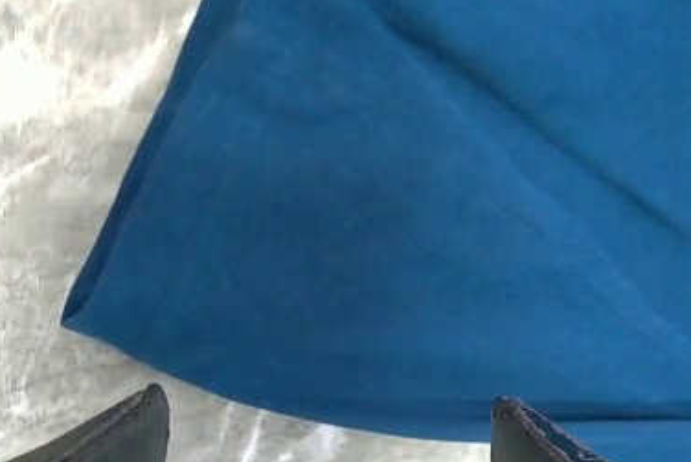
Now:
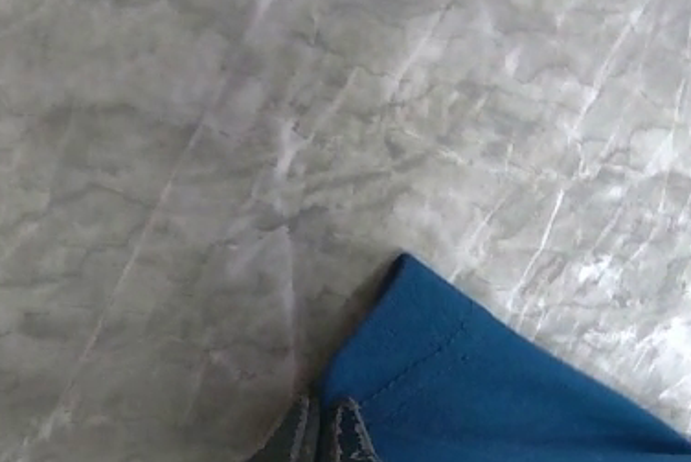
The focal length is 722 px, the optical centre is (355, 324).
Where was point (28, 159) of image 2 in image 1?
out of view
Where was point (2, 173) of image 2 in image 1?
out of view
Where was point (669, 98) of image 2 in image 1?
out of view
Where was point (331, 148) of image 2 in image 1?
out of view
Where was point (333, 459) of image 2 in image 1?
on the gripper
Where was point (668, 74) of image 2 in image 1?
out of view
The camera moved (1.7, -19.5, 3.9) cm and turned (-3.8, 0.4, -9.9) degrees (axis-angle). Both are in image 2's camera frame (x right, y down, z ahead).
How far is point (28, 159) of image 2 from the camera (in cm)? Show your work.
Match in image 1: out of view, so can't triangulate
Depth by eye ≈ 11.7 cm
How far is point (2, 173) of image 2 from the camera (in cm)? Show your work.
Match in image 1: out of view, so can't triangulate
Depth by eye ≈ 11.6 cm
